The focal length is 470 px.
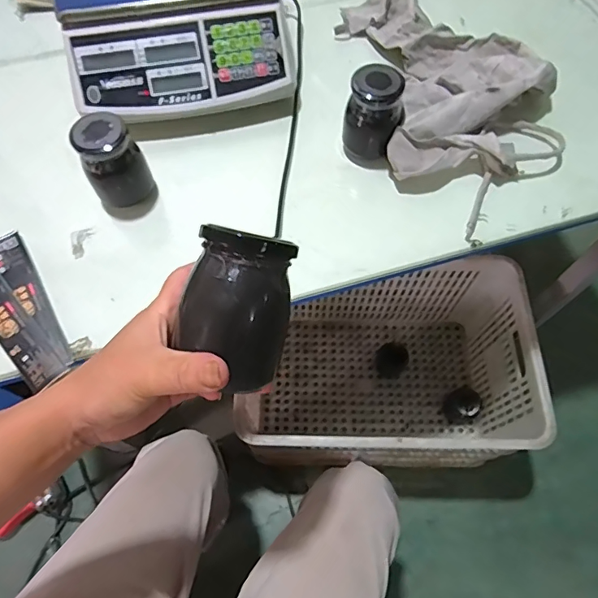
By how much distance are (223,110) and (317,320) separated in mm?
618

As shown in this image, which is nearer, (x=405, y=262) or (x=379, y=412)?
(x=405, y=262)

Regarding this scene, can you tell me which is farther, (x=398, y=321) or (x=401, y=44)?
(x=398, y=321)

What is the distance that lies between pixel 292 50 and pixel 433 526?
926 mm

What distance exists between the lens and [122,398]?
0.255 meters

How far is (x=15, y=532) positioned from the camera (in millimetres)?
937

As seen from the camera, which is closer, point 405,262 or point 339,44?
point 405,262

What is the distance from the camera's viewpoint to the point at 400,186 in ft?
1.887

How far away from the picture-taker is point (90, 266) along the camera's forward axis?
2.847ft

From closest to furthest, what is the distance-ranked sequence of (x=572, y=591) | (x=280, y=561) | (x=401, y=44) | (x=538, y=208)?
(x=280, y=561)
(x=538, y=208)
(x=401, y=44)
(x=572, y=591)

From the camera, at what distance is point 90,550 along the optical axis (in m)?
0.483

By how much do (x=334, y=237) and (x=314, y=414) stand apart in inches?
24.00

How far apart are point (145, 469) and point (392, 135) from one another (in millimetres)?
501

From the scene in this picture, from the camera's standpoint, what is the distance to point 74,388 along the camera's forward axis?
26.9 centimetres

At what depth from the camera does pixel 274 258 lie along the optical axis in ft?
0.887

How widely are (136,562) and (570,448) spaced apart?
92.4 cm

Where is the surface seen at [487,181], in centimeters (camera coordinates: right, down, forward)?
(23.0, -14.3, 56.8)

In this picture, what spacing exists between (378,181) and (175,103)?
0.270 metres

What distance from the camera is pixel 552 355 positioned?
3.623 feet

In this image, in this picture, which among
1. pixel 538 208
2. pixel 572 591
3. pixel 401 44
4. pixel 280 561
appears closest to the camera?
pixel 280 561

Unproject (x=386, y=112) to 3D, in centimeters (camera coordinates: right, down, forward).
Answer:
(10.0, -21.4, 53.7)

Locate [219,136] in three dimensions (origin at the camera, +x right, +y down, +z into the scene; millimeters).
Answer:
(-102, -208, 601)

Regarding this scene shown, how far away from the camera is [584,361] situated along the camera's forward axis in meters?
1.078
